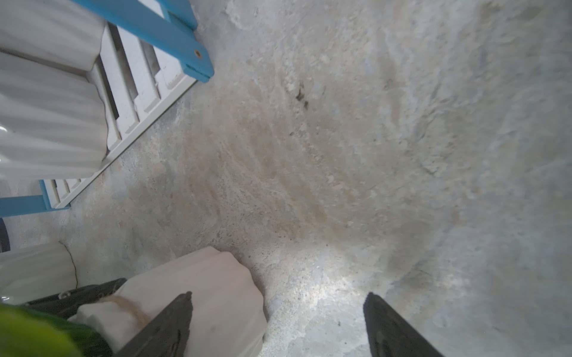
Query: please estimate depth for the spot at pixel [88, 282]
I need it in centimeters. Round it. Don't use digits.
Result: Twenty-seven centimetres.
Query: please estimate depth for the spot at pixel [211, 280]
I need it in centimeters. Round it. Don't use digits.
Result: Thirteen centimetres.
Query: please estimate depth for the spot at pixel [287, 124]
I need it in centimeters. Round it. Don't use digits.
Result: Thirteen centimetres.
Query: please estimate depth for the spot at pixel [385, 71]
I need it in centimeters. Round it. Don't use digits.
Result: Eleven centimetres.
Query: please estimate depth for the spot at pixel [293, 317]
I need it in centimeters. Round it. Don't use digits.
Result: Fourteen centimetres.
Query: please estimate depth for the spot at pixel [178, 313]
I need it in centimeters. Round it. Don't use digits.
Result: Eight centimetres.
